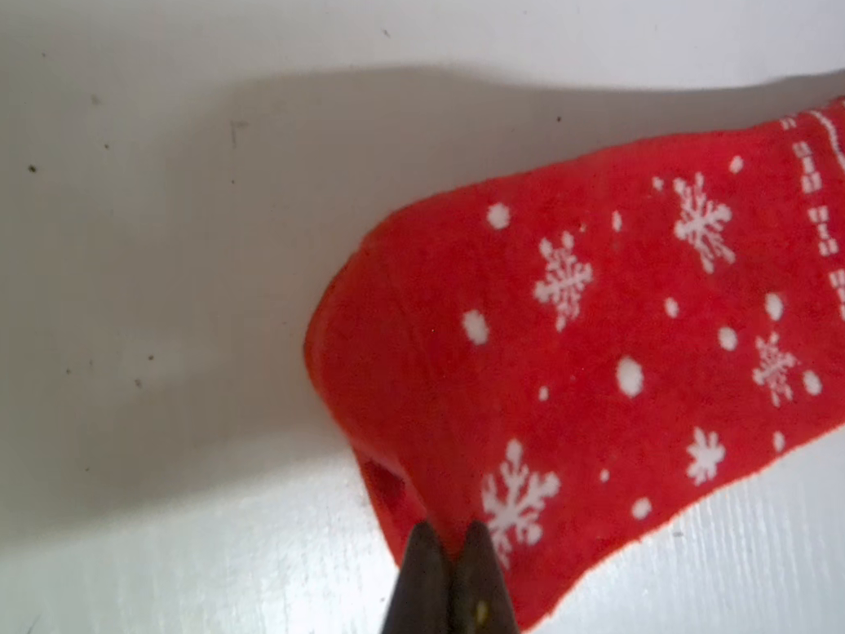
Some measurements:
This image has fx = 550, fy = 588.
The red sock near column 686, row 329 lies ahead of the gripper tips, along the gripper axis, by 0.050m.
Compared with the jaws, the red sock near column 686, row 329 is off to the right.
